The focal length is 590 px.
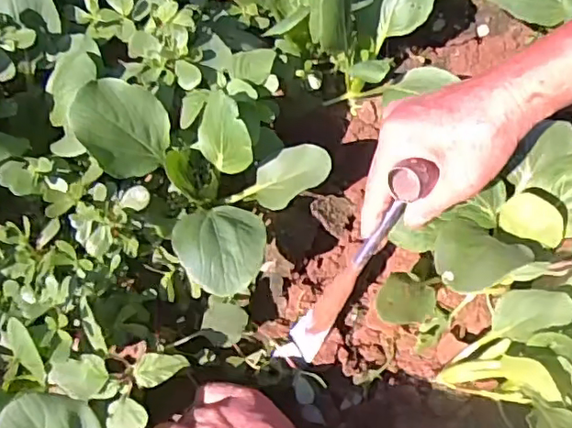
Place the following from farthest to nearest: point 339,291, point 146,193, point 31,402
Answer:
point 339,291 → point 146,193 → point 31,402

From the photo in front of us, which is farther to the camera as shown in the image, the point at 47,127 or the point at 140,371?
the point at 47,127

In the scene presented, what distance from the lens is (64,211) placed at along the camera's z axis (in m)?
0.394

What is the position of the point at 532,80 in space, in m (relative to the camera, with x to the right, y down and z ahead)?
(0.140, -0.076, 0.338)

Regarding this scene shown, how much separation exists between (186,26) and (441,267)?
25.4 cm

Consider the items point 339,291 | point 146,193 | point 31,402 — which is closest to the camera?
point 31,402

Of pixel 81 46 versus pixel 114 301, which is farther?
pixel 81 46

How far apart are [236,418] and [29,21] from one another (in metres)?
0.332

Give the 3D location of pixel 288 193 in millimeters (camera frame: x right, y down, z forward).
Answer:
(2, -14, 423)

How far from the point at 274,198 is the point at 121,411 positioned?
17.5 cm

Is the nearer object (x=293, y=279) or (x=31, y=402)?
(x=31, y=402)

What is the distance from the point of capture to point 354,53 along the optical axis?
1.688 feet

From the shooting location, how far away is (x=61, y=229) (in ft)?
1.333

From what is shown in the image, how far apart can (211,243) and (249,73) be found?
137 mm

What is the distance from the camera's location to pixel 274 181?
1.469 ft

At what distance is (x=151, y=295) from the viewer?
39.7 centimetres

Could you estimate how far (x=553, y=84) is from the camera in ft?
1.103

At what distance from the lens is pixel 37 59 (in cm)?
46.3

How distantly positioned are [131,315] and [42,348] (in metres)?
0.060

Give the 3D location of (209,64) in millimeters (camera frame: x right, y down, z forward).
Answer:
(-59, -115, 456)

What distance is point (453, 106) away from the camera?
35.5cm

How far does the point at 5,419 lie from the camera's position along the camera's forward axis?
0.341 metres

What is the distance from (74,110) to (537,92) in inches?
11.29
